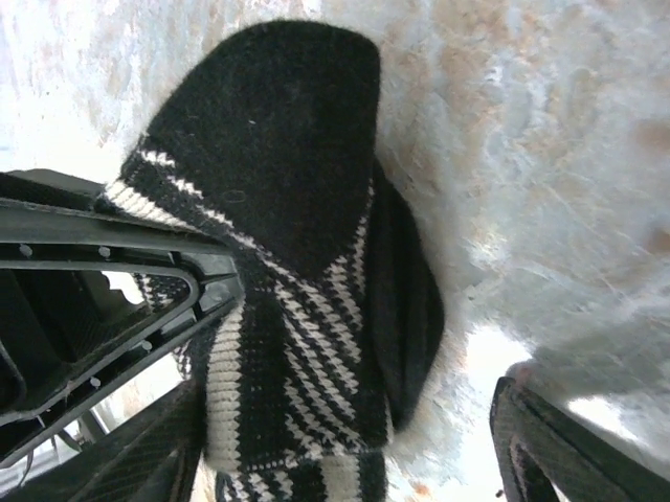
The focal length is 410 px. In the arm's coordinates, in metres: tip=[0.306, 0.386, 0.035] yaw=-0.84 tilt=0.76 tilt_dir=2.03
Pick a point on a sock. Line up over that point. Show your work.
Sock: pixel (298, 441)
Going straight down, the gripper lands at: (347, 401)
Offset right in the picture ~ -0.004 m
Offset up in the picture ~ -0.006 m
Picture right, in the arm's axes = (cos(yaw), sin(yaw)) = (cos(-0.84), sin(-0.84)) = (0.667, -0.745)
Picture up, in the arm's axes = (-sin(yaw), cos(yaw)) = (0.745, 0.667)
Move = offset right * picture right + offset up * picture up = -0.004 * (0.667, -0.745) + (-0.006) * (0.745, 0.667) = (-0.007, -0.001) m
New position = tip + move = (0.306, 0.386) + (-0.007, -0.001) = (0.299, 0.385) m
Distance to move = sqrt((-0.007)**2 + (-0.001)**2) = 0.007 m
Already lined up (within 0.02 m)? 0.007 < 0.02, so yes
